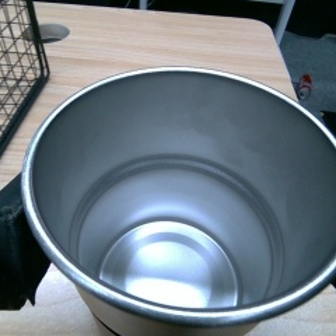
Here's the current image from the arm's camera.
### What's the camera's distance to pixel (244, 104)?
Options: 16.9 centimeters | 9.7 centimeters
9.7 centimeters

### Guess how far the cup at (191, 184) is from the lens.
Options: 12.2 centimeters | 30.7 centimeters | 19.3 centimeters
12.2 centimeters

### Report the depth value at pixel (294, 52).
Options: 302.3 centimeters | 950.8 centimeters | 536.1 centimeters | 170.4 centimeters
170.4 centimeters

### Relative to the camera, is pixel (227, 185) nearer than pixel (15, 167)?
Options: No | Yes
Yes

